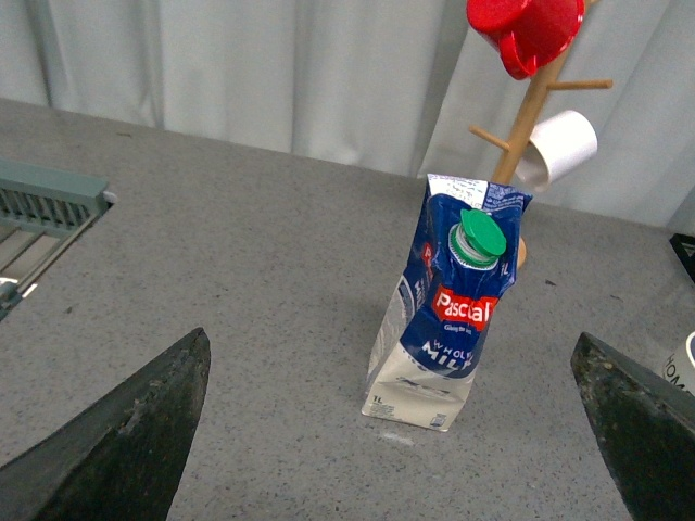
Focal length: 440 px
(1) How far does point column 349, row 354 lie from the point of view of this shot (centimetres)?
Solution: It's 40.5 centimetres away.
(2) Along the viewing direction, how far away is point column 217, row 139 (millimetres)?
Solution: Around 668 millimetres.
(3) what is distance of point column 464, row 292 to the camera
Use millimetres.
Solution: 246 millimetres from the camera.
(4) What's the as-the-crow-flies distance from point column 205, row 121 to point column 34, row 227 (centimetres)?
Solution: About 27.2 centimetres.
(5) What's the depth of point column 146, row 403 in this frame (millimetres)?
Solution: 74 millimetres.
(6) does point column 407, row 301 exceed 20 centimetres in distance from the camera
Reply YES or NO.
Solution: YES
